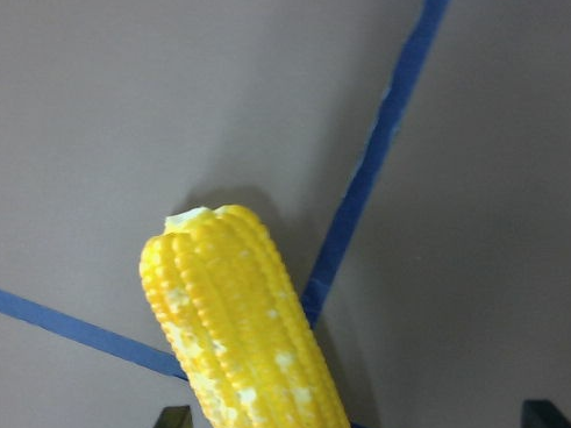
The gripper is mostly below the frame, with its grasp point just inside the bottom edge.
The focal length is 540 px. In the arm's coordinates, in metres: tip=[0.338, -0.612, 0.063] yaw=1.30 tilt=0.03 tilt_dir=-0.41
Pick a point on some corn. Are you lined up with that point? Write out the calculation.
Corn: at (221, 295)
Where the gripper would land: (342, 332)
Offset right in the picture ≈ -0.041 m
Offset up in the picture ≈ 0.031 m
Picture right, in the arm's axes = (cos(yaw), sin(yaw)) = (cos(1.30), sin(1.30)) = (0.267, 0.964)
Picture up, in the arm's axes = (-sin(yaw), cos(yaw)) = (-0.964, 0.267)
Move = offset right * picture right + offset up * picture up = -0.041 * (0.267, 0.964) + 0.031 * (-0.964, 0.267) = (-0.041, -0.031) m
New position = tip + move = (0.338, -0.612) + (-0.041, -0.031) = (0.297, -0.643) m
Distance to move = sqrt((-0.041)^2 + (-0.031)^2) = 0.051 m
Lined up (within 0.02 m)? 0.051 >= 0.02, so no
